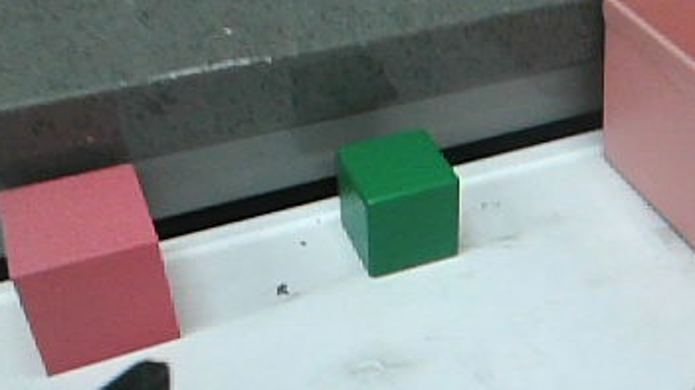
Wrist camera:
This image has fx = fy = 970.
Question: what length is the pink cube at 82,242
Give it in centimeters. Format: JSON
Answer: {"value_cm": 8.3}

